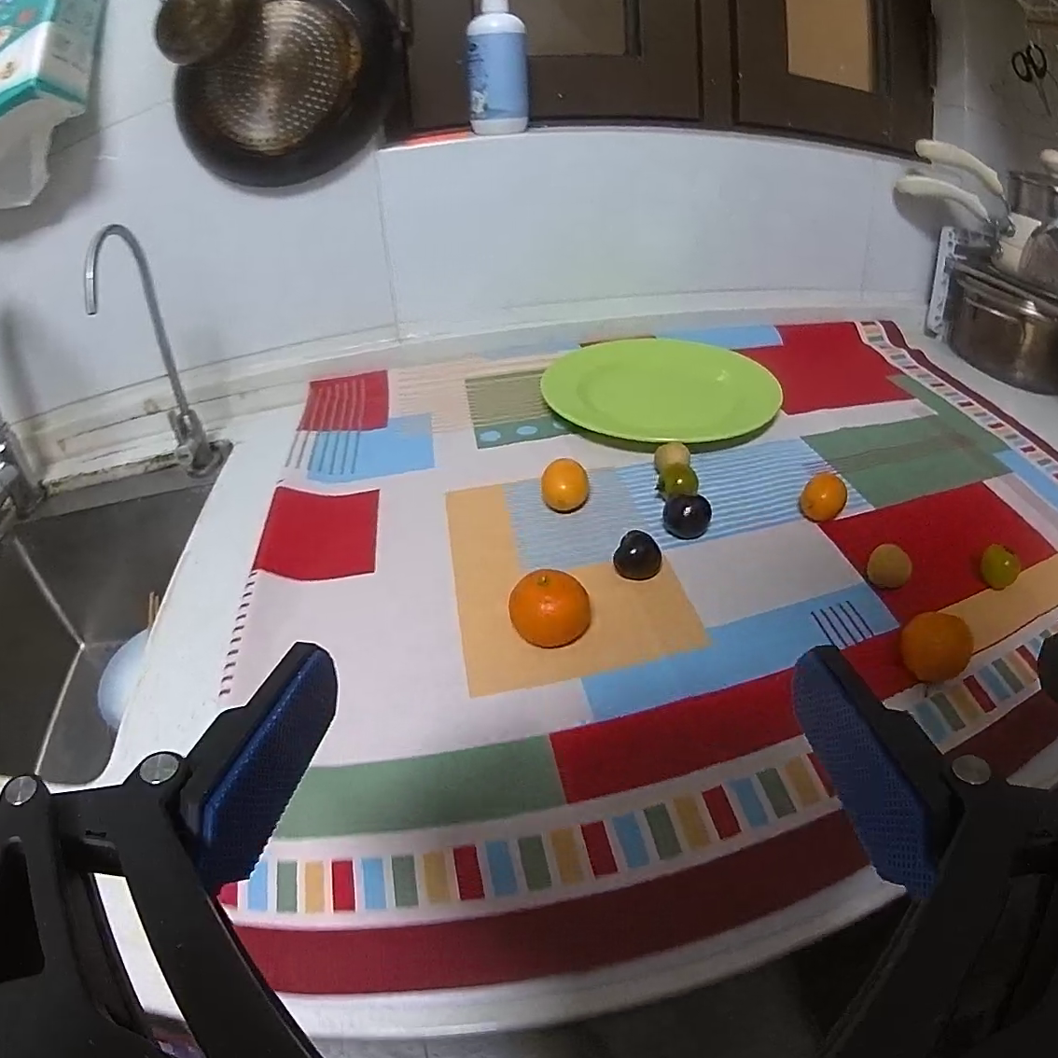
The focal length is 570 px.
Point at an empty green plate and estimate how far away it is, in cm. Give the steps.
Position in the image: (662, 392)
Opposite edges: (540, 391), (782, 391)
Span in pixels = 782 - 540 = 242 px
Actual span ≈ 22.0 cm
Depth = focal length * actual span / span in pixels = 570 * 22.0 / 242 = 51.8 cm
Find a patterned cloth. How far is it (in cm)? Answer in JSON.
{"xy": [348, 527], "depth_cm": 38.2}
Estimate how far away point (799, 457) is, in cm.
43.3
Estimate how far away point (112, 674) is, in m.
0.415
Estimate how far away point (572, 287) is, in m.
0.590
